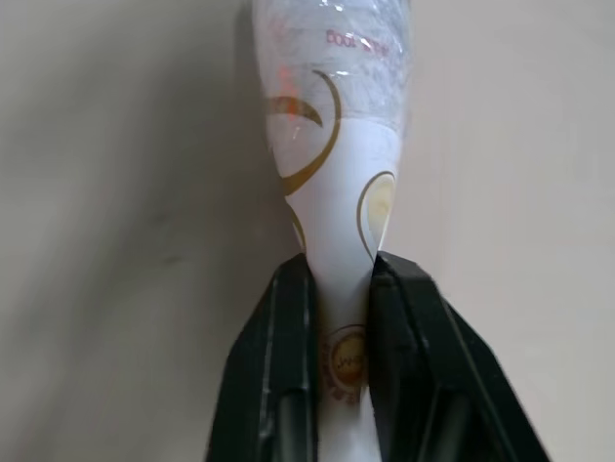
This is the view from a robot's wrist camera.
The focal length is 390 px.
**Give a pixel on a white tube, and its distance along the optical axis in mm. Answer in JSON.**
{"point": [332, 143], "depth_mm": 79}

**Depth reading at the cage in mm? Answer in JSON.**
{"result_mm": null}

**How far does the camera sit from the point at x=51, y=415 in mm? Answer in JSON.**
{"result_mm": 88}

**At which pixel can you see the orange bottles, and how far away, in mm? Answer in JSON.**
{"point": null, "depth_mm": null}

